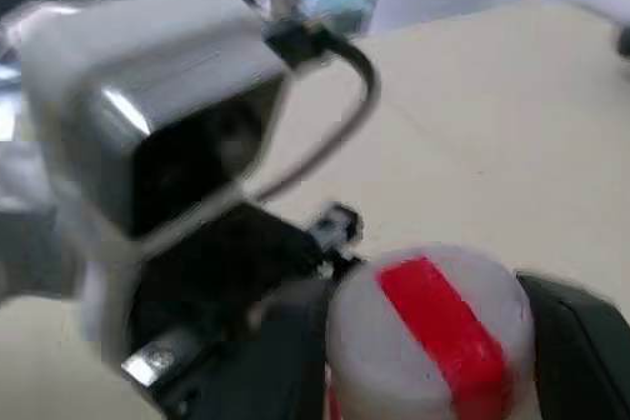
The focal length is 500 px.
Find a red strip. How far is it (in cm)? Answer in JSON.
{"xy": [469, 356], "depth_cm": 8.5}
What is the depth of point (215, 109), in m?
0.10
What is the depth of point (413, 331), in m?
0.09
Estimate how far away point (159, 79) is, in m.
0.09
